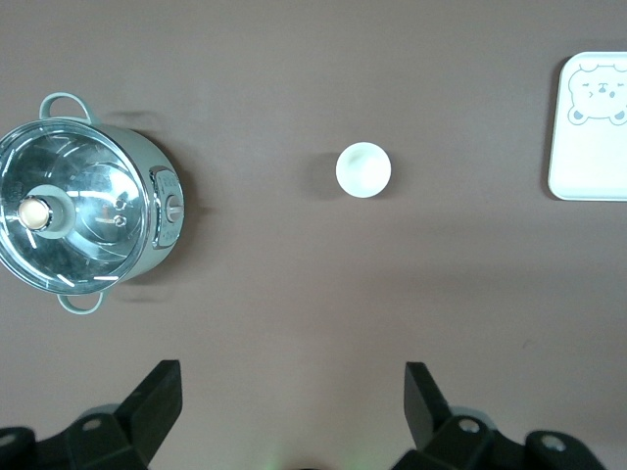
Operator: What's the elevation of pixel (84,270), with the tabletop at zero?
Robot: About 8.5 cm
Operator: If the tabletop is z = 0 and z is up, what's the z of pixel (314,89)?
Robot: About 0.0 cm
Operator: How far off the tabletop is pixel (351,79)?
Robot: About 0.0 cm
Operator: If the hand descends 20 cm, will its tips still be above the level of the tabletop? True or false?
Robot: True
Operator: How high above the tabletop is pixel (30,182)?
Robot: About 11.3 cm
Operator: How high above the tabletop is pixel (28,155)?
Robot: About 12.1 cm
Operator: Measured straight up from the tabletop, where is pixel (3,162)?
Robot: About 13.5 cm
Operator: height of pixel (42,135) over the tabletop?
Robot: About 12.5 cm
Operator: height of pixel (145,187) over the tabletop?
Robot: About 13.0 cm
